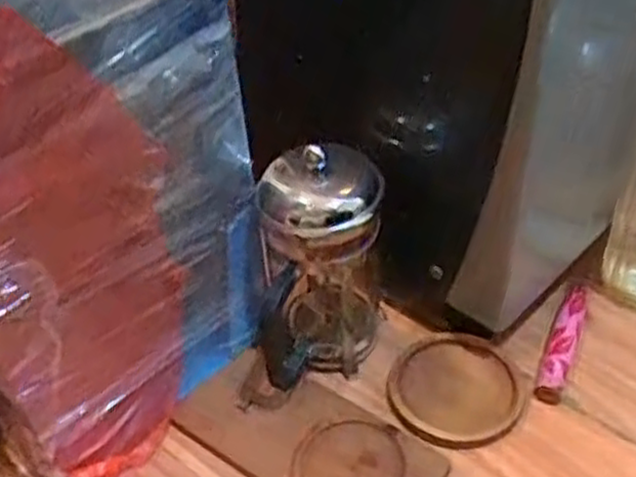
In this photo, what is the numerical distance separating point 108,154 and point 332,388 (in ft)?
0.86

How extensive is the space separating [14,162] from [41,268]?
72mm

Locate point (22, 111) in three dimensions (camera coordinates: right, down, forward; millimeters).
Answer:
(-153, -66, 411)

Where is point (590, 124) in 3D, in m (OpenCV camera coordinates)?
(0.222, -0.093, 0.645)

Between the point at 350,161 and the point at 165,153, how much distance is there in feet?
0.43

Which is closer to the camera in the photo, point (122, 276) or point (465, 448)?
point (122, 276)

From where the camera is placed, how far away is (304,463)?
1.873 ft

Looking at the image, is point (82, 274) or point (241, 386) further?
point (241, 386)

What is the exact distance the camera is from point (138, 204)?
50.2cm

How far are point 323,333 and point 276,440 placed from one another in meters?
0.11

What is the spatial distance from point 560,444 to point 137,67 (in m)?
0.39

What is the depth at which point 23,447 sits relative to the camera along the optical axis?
21.39 inches

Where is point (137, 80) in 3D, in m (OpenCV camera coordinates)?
(-0.102, -0.090, 0.452)

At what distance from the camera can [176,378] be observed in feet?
1.95

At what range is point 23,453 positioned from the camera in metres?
0.55

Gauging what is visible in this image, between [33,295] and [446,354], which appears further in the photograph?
[446,354]

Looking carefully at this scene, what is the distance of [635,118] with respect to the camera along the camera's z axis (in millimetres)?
635

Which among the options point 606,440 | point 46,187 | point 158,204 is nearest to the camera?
point 46,187

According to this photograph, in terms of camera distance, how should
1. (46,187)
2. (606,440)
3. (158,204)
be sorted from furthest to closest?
(606,440)
(158,204)
(46,187)

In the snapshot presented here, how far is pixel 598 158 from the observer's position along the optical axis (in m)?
0.70

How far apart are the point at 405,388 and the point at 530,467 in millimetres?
107

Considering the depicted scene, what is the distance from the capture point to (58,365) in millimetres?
508

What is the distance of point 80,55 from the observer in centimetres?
41.1
